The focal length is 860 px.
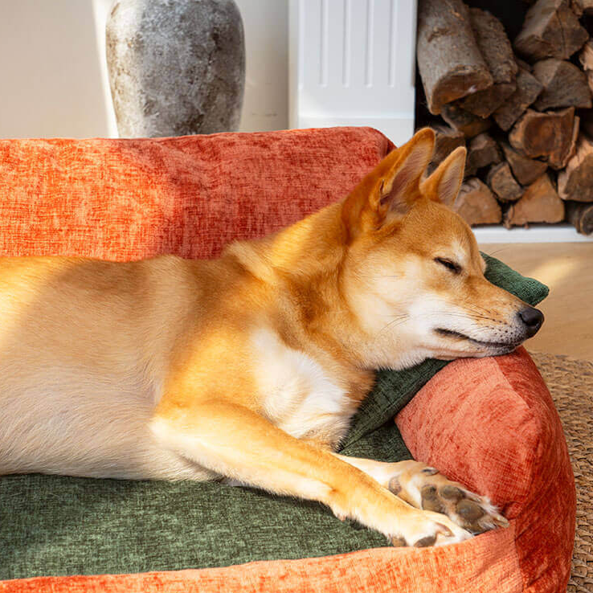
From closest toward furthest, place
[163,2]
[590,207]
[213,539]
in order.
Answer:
1. [213,539]
2. [163,2]
3. [590,207]

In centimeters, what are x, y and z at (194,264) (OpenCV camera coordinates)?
(-24, -7, 202)

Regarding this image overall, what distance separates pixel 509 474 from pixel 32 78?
3631mm

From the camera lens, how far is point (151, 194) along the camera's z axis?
230cm

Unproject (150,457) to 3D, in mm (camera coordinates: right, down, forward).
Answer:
(-305, 337, 1778)

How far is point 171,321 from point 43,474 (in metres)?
0.42

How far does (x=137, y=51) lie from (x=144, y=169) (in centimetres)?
154

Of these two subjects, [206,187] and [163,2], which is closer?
[206,187]

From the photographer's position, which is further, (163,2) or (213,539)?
(163,2)

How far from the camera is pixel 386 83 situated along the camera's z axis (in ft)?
13.5

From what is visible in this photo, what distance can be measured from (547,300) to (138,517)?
2655 millimetres

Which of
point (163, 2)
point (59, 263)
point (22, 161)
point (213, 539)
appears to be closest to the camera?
point (213, 539)

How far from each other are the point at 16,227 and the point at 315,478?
1117 millimetres

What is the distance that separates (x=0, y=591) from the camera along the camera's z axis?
1.39 metres

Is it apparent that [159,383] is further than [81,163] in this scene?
No

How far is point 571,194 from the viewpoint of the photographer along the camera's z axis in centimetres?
435

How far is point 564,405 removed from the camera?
9.51 ft

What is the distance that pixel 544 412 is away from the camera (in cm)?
169

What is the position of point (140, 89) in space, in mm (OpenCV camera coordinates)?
(-686, -907, 3742)

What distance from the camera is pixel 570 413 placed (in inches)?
112

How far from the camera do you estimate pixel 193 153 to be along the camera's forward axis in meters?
2.43

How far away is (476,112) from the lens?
4.12 metres

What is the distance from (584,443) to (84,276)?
1633 millimetres
